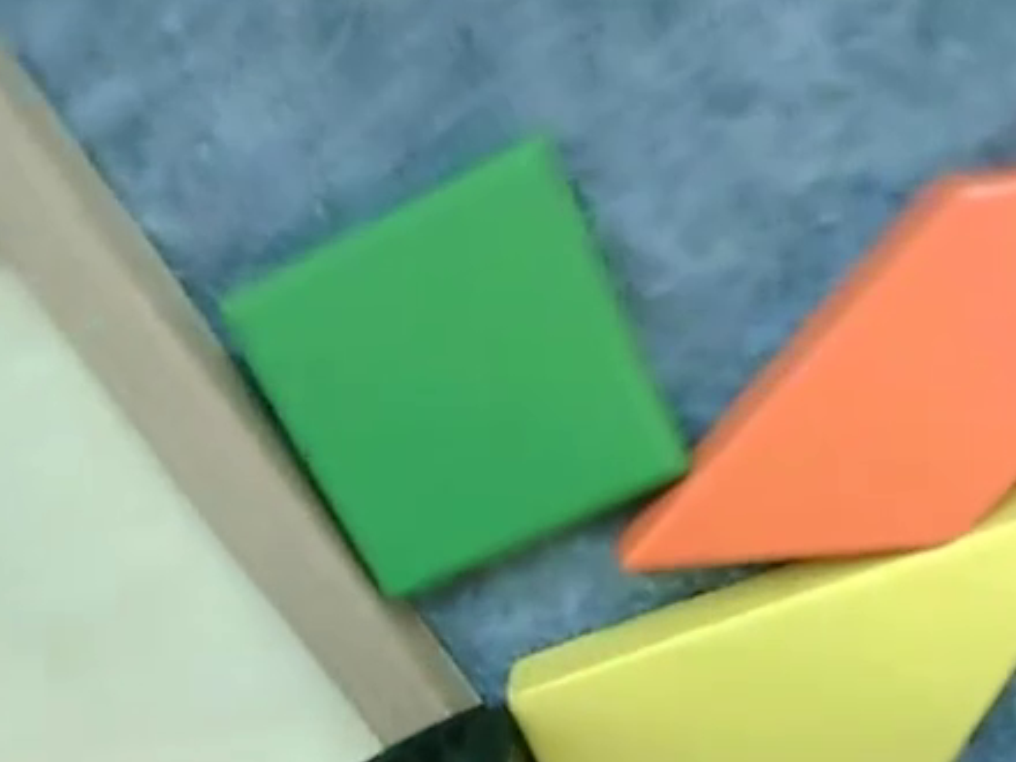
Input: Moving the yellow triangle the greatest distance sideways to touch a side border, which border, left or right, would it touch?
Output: left
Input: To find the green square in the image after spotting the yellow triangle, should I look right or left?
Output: left
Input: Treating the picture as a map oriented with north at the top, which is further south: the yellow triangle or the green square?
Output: the yellow triangle
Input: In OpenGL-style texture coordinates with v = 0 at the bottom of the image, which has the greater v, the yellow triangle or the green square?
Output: the green square
